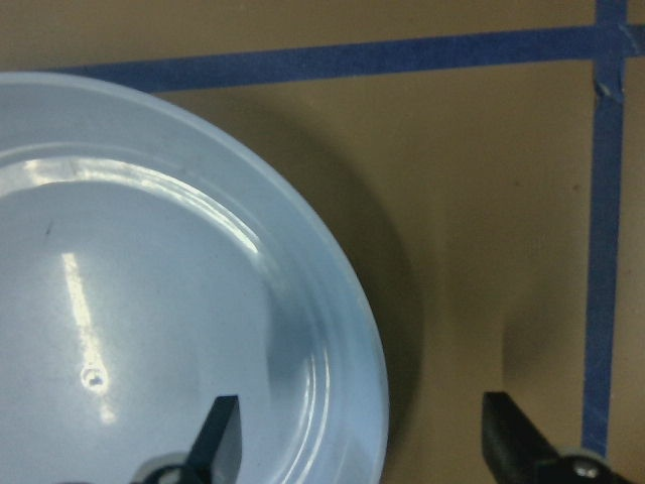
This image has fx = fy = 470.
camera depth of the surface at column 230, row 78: 14.7 cm.
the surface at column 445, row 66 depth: 14.7 cm.
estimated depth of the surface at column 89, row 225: 15.3 cm.
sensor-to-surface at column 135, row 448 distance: 16.7 cm.
